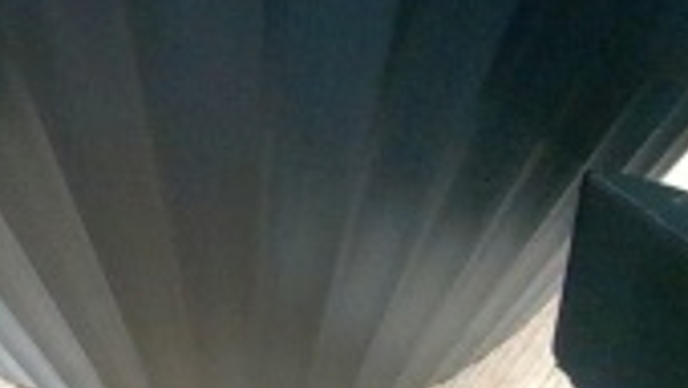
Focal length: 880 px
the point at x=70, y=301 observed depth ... 0.11 metres
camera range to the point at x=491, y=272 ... 0.12 metres
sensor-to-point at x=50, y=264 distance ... 0.10 metres
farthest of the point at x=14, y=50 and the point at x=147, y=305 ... the point at x=147, y=305
